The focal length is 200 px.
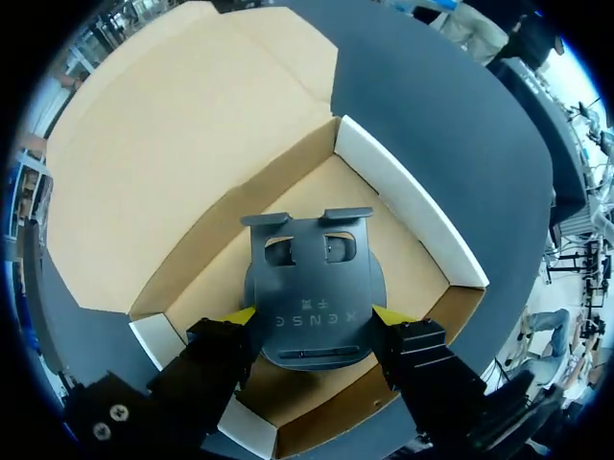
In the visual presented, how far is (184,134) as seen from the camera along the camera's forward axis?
150mm

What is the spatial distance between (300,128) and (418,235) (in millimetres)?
108

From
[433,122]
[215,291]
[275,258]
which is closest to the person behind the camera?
[275,258]

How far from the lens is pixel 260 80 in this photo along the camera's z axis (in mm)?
160

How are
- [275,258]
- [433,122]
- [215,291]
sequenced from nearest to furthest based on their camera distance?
[275,258], [215,291], [433,122]

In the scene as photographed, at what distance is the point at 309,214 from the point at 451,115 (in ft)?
0.67

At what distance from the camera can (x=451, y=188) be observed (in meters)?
0.15

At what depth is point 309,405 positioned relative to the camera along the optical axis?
120mm

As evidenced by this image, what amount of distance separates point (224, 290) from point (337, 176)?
11.8cm

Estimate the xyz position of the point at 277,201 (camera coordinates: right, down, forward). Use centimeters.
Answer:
(-2.7, -2.5, 14.1)

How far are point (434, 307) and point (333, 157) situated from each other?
0.464 feet

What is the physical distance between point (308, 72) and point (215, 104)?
0.339ft

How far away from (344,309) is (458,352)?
0.14m

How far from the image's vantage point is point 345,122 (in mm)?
112

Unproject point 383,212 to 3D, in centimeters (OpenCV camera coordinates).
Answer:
(5.0, -1.8, 14.3)

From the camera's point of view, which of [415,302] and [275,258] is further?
[415,302]

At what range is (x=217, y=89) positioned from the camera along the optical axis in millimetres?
158

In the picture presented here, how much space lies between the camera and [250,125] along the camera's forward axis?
0.15m

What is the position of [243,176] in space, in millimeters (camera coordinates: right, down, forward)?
(-39, -32, 100)

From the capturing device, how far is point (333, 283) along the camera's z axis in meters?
0.10

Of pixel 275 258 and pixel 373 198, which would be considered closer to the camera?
pixel 275 258

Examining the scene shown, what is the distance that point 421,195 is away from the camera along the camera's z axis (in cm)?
10.8
